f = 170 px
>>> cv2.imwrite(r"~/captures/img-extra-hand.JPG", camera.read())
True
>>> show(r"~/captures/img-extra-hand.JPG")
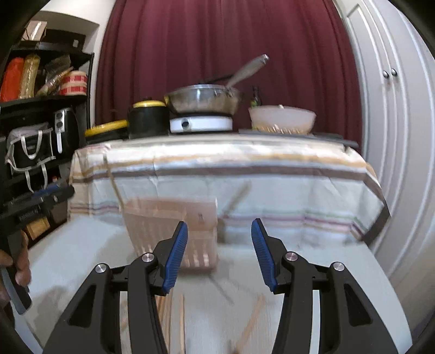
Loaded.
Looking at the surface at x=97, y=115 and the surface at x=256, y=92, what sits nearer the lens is the surface at x=256, y=92.
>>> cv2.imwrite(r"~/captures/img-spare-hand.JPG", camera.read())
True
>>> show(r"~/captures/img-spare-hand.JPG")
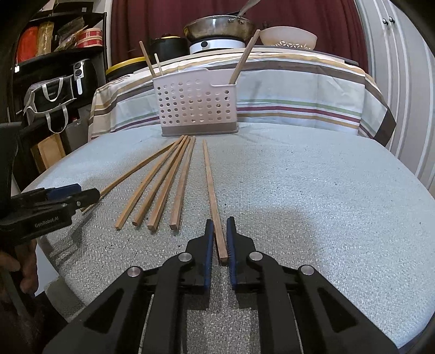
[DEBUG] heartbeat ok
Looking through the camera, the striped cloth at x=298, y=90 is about 40.6 cm away.
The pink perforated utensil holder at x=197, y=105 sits 32.6 cm from the camera.
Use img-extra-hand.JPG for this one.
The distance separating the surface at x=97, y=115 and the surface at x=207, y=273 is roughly 129.8 cm.
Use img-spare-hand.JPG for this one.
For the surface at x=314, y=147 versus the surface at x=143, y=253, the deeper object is the surface at x=314, y=147.
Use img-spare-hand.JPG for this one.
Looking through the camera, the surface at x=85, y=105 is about 76.8 cm away.
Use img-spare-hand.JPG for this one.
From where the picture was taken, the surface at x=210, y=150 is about 27.3 cm away.
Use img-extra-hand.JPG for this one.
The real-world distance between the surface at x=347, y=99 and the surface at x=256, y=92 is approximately 48.8 cm.
